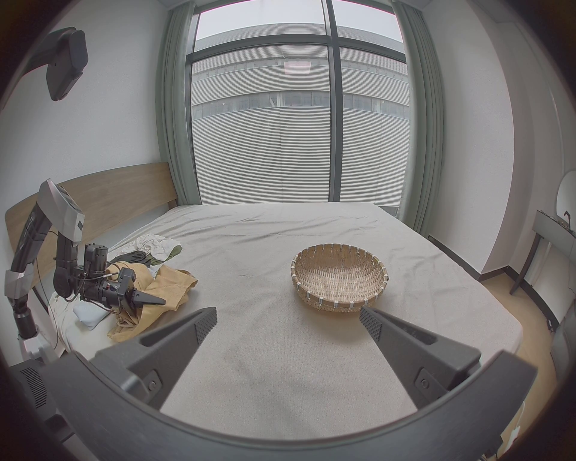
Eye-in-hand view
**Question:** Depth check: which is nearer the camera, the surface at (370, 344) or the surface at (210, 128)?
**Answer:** Comparing the surface at (370, 344) and the surface at (210, 128), the smaller distance from the camera belongs to the surface at (370, 344).

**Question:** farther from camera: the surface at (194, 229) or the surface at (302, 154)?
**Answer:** In terms of distance to the camera, between the surface at (194, 229) and the surface at (302, 154) the larger belongs to the surface at (302, 154).

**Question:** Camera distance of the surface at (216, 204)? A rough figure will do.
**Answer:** The depth of the surface at (216, 204) is 139cm.

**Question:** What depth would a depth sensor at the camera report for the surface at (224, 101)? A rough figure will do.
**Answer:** The camera's distance to the surface at (224, 101) comes out to 115cm.

